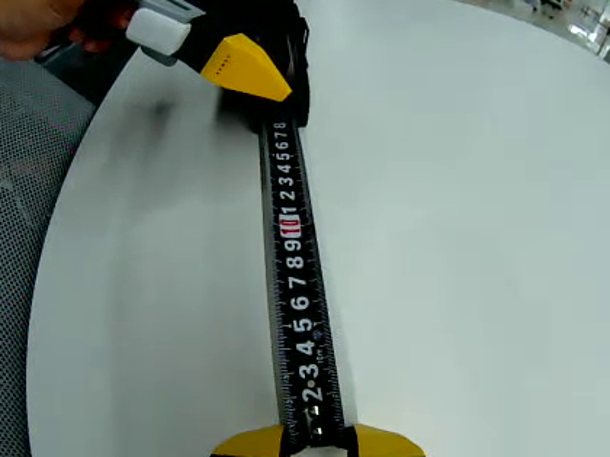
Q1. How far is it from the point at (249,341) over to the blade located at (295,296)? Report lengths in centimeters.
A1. 3.5

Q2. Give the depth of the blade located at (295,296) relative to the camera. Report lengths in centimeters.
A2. 12.2

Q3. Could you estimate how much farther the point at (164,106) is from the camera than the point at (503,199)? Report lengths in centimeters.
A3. 7.0

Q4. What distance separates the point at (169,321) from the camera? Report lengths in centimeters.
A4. 14.2

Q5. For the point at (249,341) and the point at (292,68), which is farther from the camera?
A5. point at (292,68)

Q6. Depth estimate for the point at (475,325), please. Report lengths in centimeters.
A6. 12.8

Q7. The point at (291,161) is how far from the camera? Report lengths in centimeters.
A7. 16.1

